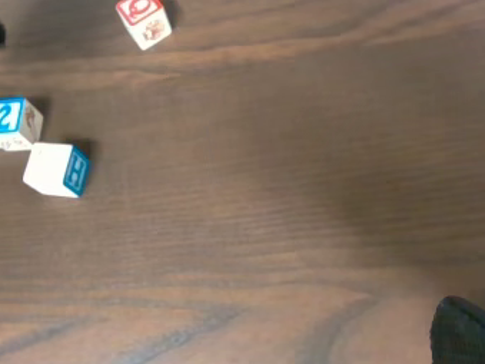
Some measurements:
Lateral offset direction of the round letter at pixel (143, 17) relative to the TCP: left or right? left
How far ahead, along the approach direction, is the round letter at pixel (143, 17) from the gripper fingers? 29.9 cm
